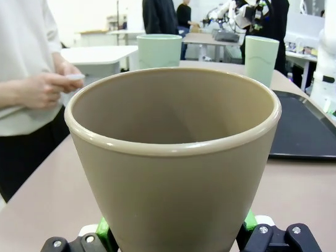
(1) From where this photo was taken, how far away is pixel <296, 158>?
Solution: 32.6cm
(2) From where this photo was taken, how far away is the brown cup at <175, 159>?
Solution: 5.5cm
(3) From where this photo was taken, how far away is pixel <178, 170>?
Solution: 5.7cm
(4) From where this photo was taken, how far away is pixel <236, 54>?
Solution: 230.4cm
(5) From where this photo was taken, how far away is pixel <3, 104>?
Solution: 39.0cm
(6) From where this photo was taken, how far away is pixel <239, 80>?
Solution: 10.1cm
